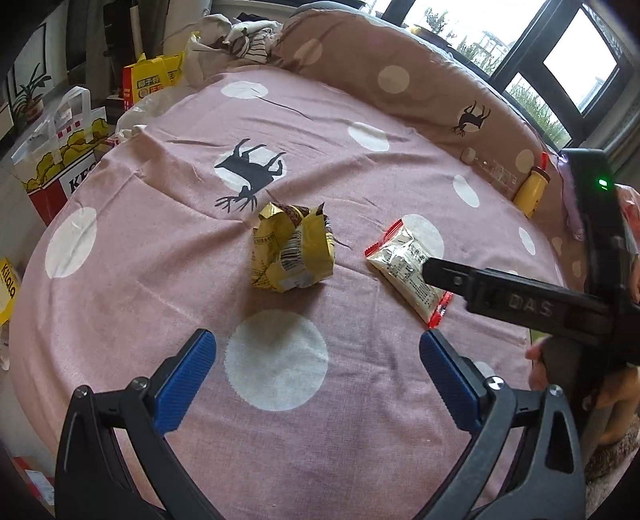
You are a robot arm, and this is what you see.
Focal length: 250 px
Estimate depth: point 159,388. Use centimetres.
~6 cm
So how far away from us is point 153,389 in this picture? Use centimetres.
~6 cm
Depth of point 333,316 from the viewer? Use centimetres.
~18 cm
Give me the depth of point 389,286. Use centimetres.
~21 cm
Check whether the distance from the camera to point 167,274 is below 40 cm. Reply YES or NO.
YES
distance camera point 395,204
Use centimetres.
~27 cm
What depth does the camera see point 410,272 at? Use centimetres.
~21 cm
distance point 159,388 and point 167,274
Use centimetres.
~10 cm
